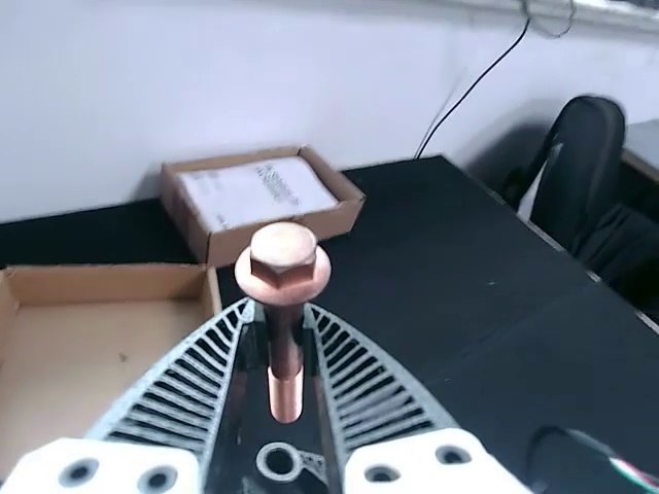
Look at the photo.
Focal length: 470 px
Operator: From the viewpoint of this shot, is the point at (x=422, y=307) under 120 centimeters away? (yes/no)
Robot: Yes.
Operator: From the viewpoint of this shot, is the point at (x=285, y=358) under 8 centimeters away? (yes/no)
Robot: No.
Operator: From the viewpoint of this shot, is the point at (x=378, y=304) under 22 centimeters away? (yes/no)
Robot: No.
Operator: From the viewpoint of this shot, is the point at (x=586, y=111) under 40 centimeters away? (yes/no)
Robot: No.
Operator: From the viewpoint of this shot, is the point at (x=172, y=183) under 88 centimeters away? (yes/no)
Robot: Yes.
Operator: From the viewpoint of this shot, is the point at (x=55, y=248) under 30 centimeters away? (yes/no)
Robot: No.
